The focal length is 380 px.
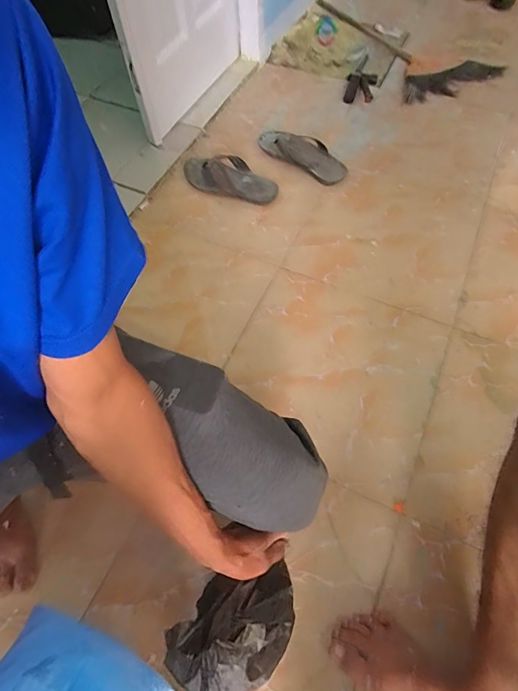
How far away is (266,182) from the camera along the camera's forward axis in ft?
3.333

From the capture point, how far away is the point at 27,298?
0.247m

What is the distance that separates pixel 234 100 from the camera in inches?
46.88

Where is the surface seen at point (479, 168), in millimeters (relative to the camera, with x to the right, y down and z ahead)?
(585, -469, 1019)

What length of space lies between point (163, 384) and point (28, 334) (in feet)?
0.670

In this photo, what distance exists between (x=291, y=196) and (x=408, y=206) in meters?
0.306

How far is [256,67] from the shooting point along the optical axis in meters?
1.256

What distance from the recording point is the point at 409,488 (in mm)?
669

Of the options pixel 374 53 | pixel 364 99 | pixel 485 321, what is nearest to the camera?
pixel 485 321

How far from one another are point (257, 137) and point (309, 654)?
1211 mm

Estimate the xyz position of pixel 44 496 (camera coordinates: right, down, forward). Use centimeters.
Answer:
(-36.8, 25.9, 65.9)

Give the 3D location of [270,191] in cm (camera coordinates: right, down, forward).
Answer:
(2.9, -40.8, 101.4)

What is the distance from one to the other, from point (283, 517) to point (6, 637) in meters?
0.492

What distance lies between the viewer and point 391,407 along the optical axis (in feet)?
2.417

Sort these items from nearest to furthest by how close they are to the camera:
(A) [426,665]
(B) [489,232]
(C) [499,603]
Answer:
1. (C) [499,603]
2. (A) [426,665]
3. (B) [489,232]

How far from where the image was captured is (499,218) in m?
0.949

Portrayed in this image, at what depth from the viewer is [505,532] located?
441mm

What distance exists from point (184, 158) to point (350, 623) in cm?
110.0

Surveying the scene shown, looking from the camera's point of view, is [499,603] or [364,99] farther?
[364,99]

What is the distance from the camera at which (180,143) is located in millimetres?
1101

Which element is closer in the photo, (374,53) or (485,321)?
(485,321)

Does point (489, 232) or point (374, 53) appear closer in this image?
point (489, 232)

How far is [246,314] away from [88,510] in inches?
18.74
